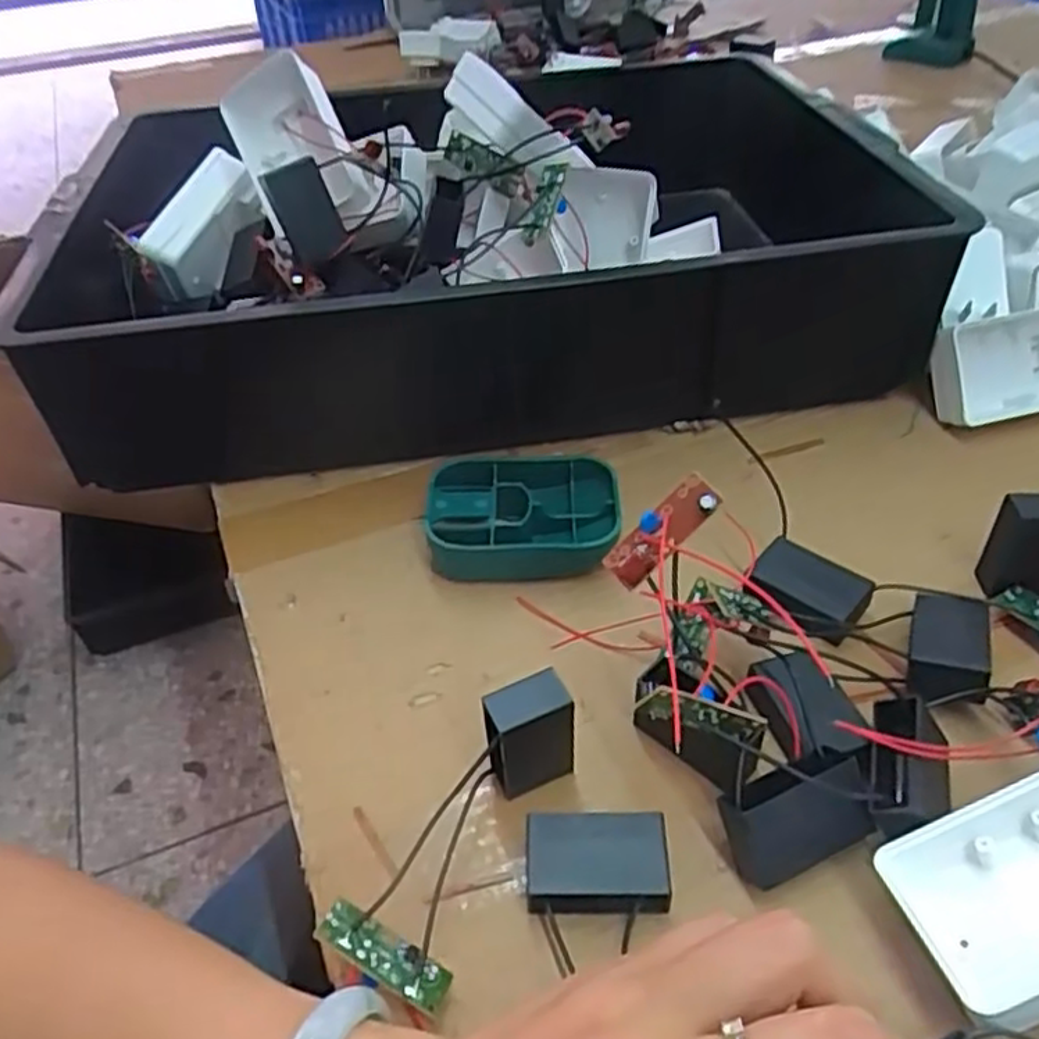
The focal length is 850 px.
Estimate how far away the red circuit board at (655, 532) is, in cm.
28.9
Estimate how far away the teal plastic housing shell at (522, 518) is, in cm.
41.6
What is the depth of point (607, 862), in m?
0.280
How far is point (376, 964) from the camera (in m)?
0.262
